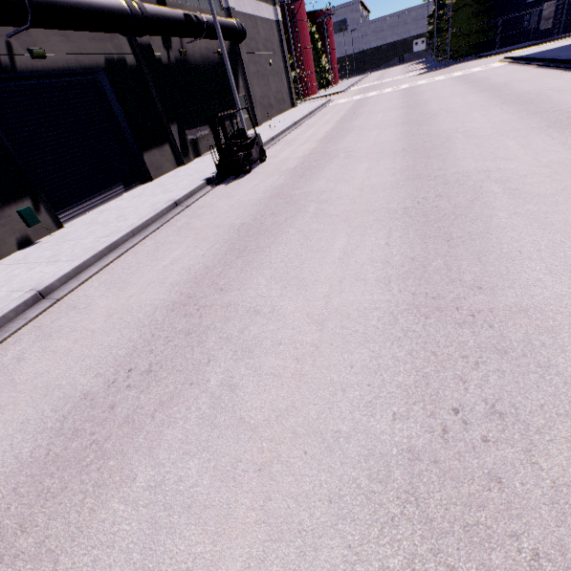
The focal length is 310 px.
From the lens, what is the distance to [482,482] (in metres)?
2.20

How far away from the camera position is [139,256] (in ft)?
24.0

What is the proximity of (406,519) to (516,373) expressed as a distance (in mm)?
1654

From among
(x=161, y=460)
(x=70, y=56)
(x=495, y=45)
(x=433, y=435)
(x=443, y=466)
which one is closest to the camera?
(x=443, y=466)

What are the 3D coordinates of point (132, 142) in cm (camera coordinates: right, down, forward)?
(-676, -633, 1333)

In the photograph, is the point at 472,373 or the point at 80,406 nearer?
the point at 472,373

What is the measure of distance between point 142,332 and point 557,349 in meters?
5.07

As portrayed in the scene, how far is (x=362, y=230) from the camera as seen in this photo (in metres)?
5.87

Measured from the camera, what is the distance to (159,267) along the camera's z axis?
655cm

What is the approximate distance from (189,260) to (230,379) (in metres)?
3.67

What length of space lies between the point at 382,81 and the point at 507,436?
4766 cm

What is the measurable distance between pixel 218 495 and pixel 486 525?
1915 mm

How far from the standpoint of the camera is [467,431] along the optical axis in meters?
2.50

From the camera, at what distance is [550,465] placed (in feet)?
7.21

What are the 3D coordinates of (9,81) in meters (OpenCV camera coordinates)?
(-8.60, -6.34, 9.34)

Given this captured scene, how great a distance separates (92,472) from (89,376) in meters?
1.53

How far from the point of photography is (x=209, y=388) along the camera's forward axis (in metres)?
3.45

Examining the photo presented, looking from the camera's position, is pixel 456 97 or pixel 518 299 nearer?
pixel 518 299

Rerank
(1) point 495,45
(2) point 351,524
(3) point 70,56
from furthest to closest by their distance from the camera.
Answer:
(1) point 495,45, (3) point 70,56, (2) point 351,524

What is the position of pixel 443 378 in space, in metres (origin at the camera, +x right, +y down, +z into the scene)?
(1.49, 0.88, 2.93)

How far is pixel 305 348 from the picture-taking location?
3.64m

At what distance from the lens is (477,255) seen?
4392 millimetres

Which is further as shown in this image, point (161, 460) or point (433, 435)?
point (161, 460)
